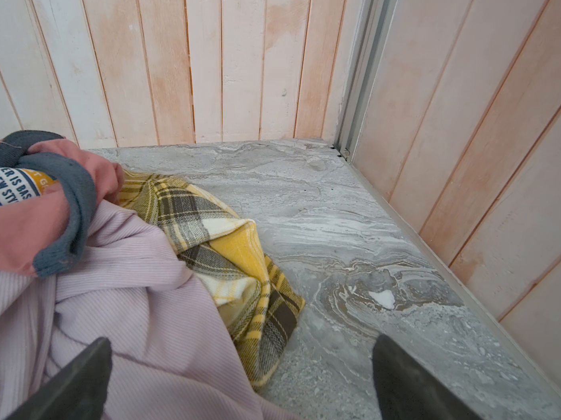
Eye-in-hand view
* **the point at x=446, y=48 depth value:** 0.345 metres.
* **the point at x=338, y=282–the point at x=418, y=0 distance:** 0.364 metres.
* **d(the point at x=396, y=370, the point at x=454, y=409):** 0.020 metres.
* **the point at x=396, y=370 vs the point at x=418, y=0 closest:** The point at x=396, y=370.
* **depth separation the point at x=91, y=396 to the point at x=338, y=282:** 0.191 metres.
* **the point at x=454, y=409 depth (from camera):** 0.072 metres.
